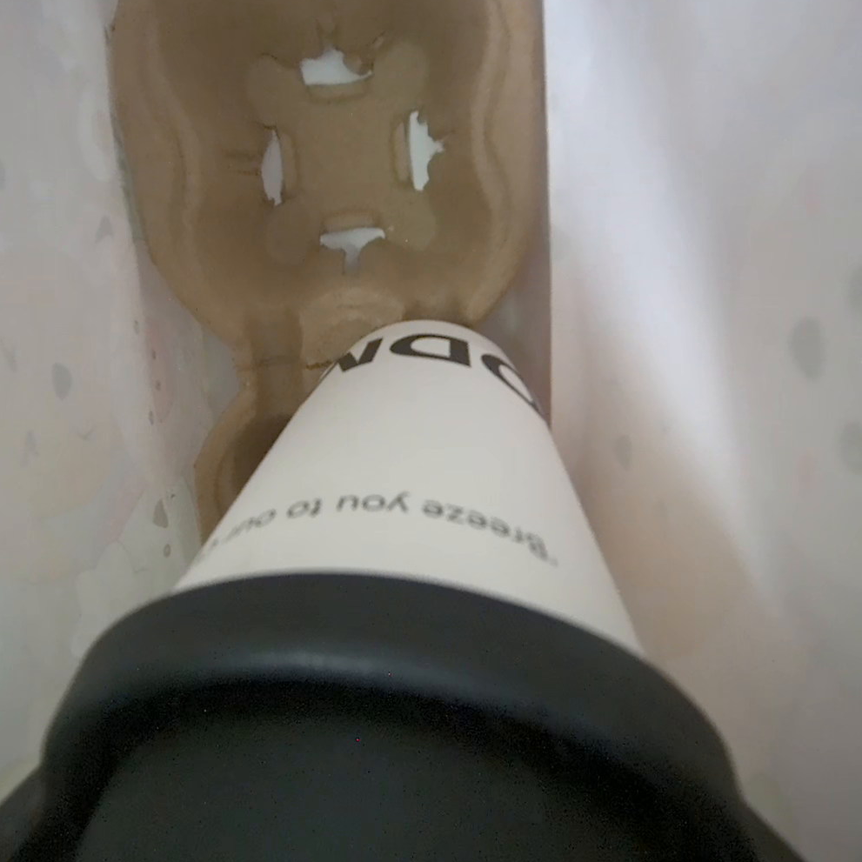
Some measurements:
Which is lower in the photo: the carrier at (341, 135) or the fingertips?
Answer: the fingertips
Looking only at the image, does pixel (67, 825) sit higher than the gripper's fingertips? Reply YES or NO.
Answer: NO
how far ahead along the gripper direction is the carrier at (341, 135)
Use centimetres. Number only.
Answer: 13.3
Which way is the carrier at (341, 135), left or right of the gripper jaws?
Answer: left
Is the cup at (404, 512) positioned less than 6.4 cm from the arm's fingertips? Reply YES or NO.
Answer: YES
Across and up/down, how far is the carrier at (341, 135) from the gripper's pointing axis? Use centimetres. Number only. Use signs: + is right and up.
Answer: [-1.2, 7.8]
